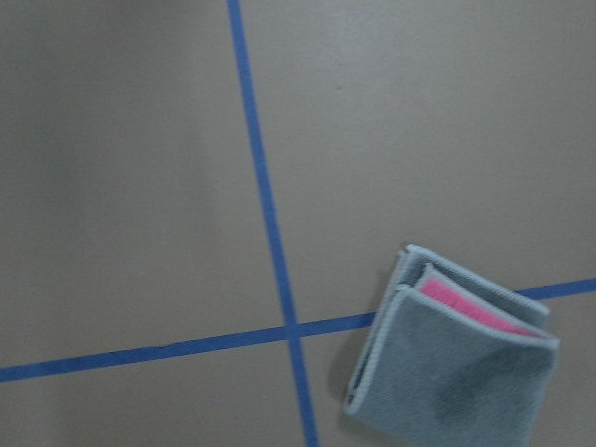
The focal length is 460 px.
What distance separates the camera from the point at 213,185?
35.8 centimetres

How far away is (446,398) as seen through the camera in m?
0.34

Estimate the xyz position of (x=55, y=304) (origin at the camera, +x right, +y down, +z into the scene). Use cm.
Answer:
(-17.9, 6.0, 34.1)

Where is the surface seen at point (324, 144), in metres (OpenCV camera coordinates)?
(0.021, -0.063, 0.367)

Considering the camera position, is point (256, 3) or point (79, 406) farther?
point (256, 3)

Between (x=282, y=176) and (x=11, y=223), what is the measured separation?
20.7 centimetres

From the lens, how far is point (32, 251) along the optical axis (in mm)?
344

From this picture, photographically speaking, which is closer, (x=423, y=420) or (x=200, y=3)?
(x=423, y=420)

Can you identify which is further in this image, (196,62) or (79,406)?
(196,62)

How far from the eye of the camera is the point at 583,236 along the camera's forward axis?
14.58 inches

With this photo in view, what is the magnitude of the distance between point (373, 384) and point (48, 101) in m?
0.33

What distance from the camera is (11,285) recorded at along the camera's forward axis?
1.117 ft

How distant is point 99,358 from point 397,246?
0.777 ft

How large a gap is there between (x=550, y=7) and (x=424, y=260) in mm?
245

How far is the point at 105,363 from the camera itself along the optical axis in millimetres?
337

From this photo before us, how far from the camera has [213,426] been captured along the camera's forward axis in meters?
0.34

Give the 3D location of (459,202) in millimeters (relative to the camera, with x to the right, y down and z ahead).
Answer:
(127, -17, 367)

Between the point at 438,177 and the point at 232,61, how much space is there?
18.8 cm

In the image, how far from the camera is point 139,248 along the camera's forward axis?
1.144 feet

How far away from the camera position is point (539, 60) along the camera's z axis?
0.39m

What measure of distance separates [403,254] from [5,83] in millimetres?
337
